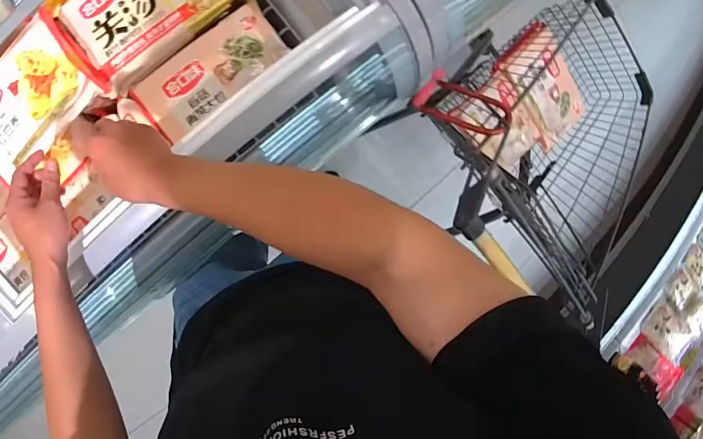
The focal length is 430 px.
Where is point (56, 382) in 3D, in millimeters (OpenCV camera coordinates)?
(-300, 175, 338)

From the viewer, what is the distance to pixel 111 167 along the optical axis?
380 millimetres

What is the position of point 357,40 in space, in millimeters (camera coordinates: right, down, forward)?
(11, -237, 528)

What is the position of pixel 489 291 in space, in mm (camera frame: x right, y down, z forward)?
(94, 49, 274)

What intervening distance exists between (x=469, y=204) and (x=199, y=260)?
43.9 cm

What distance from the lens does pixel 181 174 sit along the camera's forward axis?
369 mm

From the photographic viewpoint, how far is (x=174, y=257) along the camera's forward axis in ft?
2.23

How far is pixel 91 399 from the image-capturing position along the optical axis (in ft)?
1.13

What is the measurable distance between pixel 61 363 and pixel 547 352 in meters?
0.44

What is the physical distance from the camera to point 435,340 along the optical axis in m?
0.27

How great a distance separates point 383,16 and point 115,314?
2.084ft

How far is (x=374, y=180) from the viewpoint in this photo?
5.169ft

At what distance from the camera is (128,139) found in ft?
1.25

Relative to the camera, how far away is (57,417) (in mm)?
328

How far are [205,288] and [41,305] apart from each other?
0.27 m

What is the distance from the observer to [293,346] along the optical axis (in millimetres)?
352
